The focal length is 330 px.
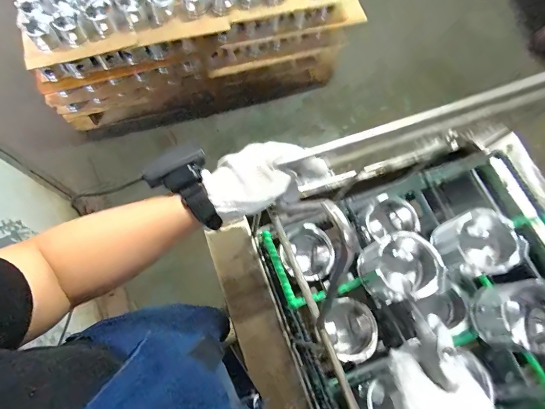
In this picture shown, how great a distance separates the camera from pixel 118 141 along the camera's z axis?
5.109ft

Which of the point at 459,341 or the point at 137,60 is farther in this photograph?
the point at 137,60

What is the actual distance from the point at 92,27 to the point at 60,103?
35.8cm

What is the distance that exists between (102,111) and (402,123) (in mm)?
1353

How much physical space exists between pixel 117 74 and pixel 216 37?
402 millimetres

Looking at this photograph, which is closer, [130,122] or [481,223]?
[481,223]

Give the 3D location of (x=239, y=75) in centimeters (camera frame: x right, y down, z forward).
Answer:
(-14.6, -55.4, 142.8)

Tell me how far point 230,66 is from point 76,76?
1.955 feet

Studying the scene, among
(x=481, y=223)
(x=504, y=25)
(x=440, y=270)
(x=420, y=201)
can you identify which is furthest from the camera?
(x=504, y=25)

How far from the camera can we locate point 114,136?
152.7cm

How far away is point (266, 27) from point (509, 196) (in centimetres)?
99.7

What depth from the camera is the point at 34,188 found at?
3.186ft

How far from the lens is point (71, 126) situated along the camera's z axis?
1379 mm

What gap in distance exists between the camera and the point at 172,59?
126.2cm

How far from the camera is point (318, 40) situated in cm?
137.7

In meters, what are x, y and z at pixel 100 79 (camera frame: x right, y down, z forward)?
(-0.660, -0.479, 1.219)

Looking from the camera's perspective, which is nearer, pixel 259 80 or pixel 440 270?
pixel 440 270

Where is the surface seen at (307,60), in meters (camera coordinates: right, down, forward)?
(0.145, -0.616, 1.455)

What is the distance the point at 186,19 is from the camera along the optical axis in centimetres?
115.0

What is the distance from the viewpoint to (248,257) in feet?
2.061

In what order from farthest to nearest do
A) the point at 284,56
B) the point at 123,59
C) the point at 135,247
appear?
the point at 284,56, the point at 123,59, the point at 135,247

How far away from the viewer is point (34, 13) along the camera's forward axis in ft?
3.341

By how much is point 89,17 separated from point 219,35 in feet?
1.448
